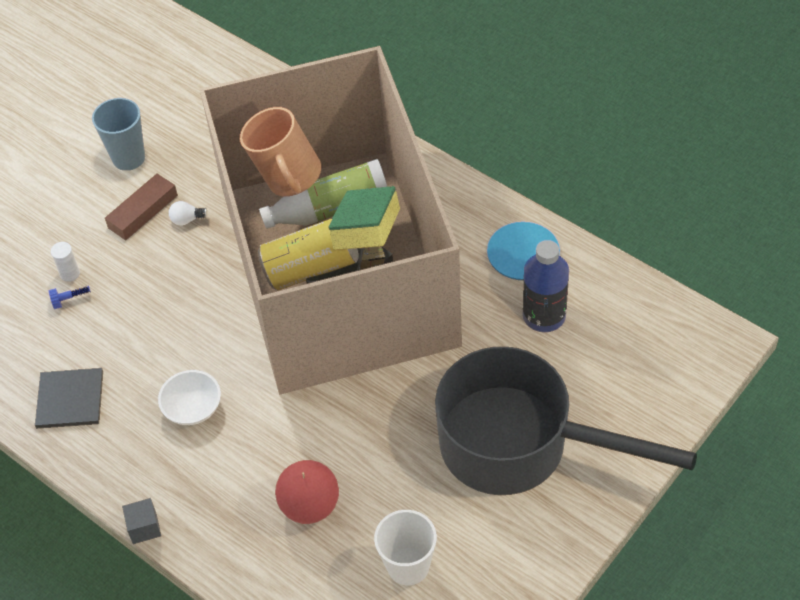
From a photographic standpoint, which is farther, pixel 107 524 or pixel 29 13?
pixel 29 13

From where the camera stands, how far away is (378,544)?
177.9 cm

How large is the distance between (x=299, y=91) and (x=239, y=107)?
88mm

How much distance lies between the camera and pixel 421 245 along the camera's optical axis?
2124mm

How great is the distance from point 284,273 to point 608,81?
1572 mm

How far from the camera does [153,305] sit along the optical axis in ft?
6.88

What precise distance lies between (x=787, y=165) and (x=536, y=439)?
1.46 m

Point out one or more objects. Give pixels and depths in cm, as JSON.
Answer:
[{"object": "cylinder", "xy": [65, 261], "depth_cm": 209.2}, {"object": "bolt", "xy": [65, 295], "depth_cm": 209.1}]

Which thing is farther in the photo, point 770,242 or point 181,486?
point 770,242

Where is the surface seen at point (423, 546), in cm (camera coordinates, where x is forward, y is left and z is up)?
(183.1, -2.9, -30.7)

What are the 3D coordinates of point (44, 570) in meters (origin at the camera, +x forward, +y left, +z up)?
(2.675, 0.647, -0.492)

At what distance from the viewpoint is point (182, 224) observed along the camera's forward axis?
216.6 cm

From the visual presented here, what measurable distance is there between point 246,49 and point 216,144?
18.15 inches

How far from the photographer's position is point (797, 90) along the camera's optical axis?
327.4cm

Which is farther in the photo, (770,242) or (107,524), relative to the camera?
(770,242)

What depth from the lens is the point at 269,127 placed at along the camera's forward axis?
2.06m

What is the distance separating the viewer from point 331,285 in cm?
183.7

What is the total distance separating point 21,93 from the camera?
2358mm
